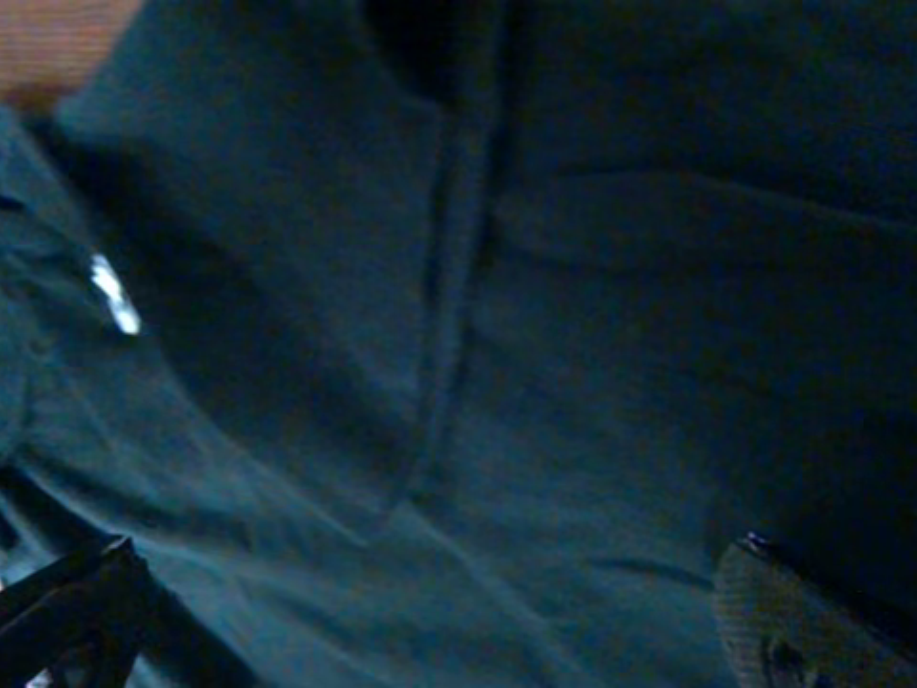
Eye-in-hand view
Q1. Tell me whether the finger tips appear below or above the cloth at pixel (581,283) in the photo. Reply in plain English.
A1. The finger tips appear below the cloth at pixel (581,283) in the photo.

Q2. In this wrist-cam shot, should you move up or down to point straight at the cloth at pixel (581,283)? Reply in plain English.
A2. I'd say up.

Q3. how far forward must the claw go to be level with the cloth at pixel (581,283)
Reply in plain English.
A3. Close to 3.6 centimetres.

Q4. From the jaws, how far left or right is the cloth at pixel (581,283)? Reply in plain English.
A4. For the cloth at pixel (581,283): 2.8 centimetres to the right.

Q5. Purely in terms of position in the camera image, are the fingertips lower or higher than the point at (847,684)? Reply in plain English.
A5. The fingertips are higher in the camera image.

